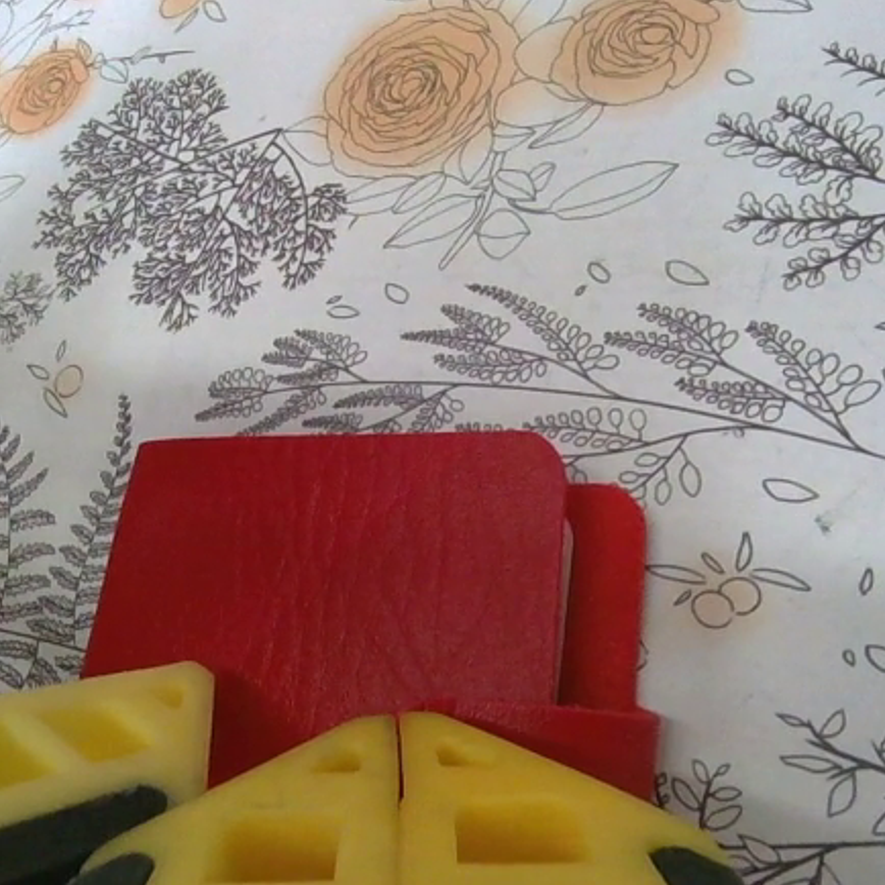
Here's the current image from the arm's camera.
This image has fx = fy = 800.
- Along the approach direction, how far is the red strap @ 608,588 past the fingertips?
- 0.4 in
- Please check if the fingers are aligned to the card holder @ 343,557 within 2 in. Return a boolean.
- true
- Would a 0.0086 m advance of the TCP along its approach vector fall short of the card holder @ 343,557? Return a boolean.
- true
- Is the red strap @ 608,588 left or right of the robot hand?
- right
